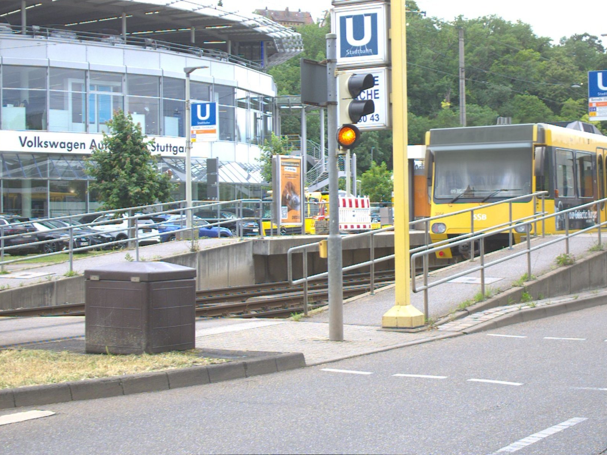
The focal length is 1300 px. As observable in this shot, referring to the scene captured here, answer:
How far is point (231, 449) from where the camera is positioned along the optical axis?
7.97 metres

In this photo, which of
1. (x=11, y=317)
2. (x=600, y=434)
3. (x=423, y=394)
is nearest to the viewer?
(x=600, y=434)

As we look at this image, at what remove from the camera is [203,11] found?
73.8 meters

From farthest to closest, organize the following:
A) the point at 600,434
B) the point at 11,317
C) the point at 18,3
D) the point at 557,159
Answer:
the point at 18,3 → the point at 557,159 → the point at 11,317 → the point at 600,434

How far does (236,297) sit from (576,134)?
10650 millimetres

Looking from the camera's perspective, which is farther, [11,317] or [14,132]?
[14,132]

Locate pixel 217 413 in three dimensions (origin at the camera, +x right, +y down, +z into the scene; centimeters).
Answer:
(-62, 133, 936)

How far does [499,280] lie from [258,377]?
9.48 metres

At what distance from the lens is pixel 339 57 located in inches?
564

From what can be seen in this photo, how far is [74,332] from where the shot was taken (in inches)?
598

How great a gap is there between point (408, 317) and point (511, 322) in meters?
1.79

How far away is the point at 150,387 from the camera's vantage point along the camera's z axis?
33.4 ft

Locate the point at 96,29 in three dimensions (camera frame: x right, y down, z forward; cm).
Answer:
(-1065, -1010, 6675)

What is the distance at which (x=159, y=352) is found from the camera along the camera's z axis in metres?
11.8

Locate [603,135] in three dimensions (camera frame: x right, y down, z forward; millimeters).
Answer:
(7505, -2288, 32515)

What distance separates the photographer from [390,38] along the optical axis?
620 inches

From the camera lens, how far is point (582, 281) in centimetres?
2147

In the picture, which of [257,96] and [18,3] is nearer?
[18,3]

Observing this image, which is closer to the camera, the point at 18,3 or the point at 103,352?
the point at 103,352

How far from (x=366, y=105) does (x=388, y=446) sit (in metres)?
6.50

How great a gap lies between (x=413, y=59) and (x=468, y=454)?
840cm

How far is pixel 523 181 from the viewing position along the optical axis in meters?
29.1

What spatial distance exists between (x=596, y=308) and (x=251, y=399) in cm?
1120
